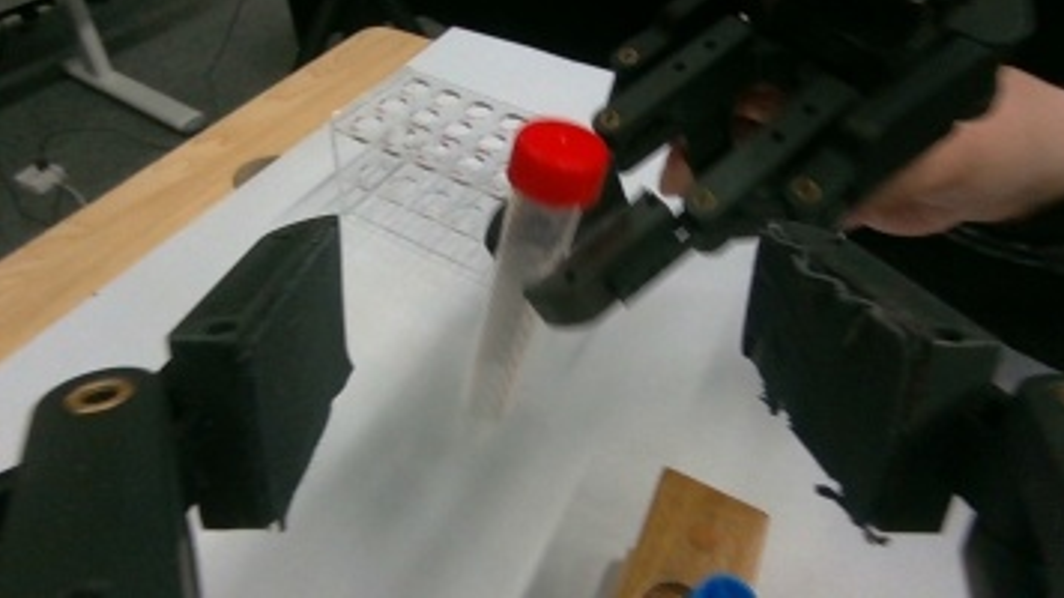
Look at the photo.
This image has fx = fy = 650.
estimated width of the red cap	2.0 centimetres
